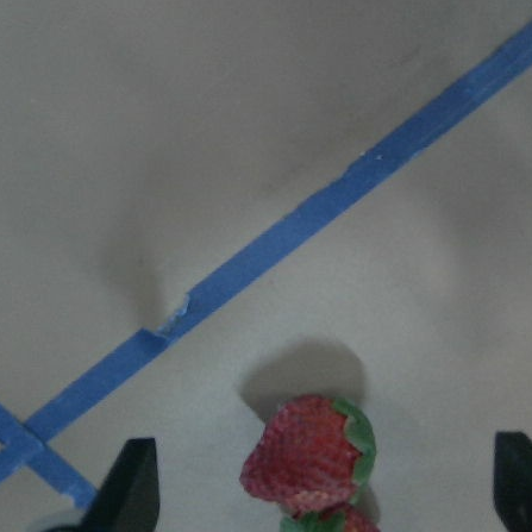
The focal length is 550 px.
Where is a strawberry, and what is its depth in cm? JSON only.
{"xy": [311, 461], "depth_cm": 15.1}
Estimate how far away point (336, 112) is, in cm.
15.0
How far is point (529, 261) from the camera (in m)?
0.168
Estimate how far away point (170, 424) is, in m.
0.173
